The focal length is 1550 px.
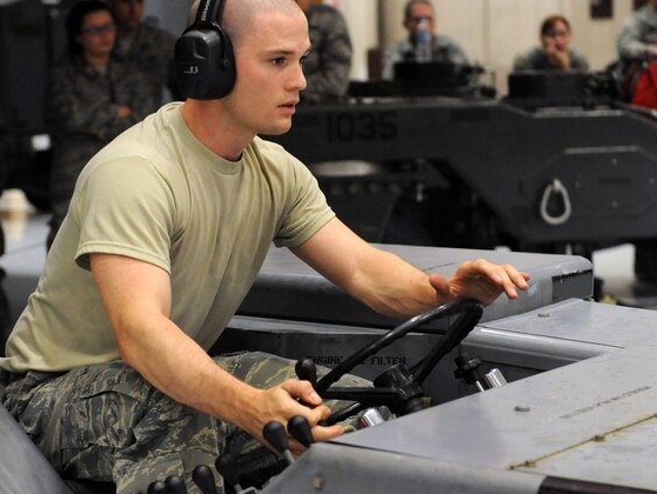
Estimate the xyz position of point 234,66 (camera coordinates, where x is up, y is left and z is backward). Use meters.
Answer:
(0.33, 0.17, -2.88)

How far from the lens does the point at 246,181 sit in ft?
9.92

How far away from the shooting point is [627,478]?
2026mm

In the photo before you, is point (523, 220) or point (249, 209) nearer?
point (249, 209)

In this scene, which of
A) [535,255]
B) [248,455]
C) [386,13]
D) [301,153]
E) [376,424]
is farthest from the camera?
[386,13]

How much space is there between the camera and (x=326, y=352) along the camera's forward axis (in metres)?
3.35

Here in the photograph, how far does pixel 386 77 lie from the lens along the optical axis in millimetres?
10777

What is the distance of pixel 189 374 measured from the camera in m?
2.53

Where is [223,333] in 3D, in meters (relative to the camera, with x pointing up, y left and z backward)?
(-0.19, 0.23, -3.45)

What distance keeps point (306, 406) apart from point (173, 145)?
0.70 metres

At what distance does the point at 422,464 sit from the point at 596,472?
234mm

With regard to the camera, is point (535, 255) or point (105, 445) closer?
point (105, 445)

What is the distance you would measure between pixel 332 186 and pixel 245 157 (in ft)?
11.5

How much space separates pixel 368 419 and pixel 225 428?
438 mm

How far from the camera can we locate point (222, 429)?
2852mm

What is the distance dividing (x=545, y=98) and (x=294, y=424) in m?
5.18

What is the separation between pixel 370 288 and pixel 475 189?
358 cm

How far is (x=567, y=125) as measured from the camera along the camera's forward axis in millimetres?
6719

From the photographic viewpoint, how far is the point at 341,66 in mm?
7224

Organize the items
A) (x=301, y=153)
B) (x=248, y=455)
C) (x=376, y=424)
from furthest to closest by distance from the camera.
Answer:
(x=301, y=153), (x=248, y=455), (x=376, y=424)

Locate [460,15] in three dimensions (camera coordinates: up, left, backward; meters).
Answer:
(2.32, -1.32, -15.69)

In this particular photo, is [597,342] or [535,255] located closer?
[597,342]

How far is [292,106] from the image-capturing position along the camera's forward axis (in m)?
2.92
